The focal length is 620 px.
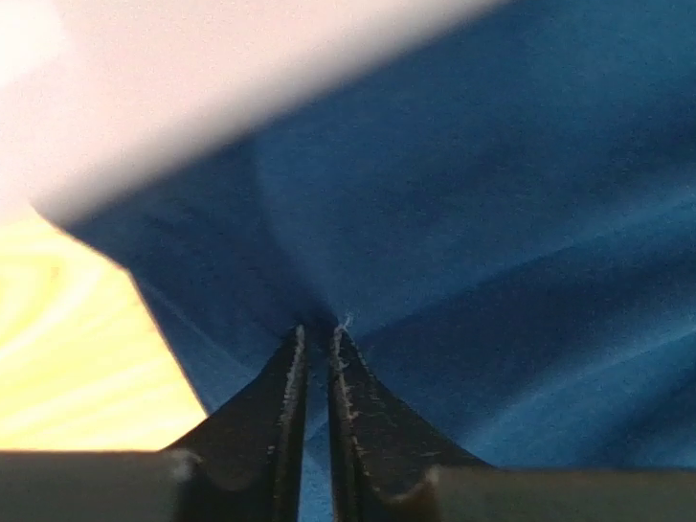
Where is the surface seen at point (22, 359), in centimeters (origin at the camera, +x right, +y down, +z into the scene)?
(-8.1, 2.5, 15.0)

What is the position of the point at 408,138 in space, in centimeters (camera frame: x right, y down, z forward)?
(1.2, -2.5, 12.8)

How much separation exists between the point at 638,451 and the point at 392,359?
7.5 centimetres

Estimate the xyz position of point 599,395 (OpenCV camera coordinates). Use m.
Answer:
(0.065, 0.035, 0.163)

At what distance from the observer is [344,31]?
12.0cm

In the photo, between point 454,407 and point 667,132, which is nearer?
point 667,132

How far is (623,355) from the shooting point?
15.3 cm

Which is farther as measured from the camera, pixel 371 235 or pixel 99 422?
pixel 99 422

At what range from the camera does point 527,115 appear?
128 mm

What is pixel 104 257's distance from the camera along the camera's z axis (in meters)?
0.14

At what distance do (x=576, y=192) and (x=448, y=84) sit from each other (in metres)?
0.04

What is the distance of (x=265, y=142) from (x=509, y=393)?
8.6cm

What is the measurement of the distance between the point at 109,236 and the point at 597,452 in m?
0.14

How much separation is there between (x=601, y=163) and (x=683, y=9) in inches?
1.25

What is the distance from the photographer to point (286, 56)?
0.12 m

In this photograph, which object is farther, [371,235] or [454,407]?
[454,407]

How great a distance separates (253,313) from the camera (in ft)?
0.48

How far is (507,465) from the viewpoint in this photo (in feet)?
0.57

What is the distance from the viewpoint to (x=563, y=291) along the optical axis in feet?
0.48

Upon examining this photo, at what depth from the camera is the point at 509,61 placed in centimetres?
12.3

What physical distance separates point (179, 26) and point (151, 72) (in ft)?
0.04
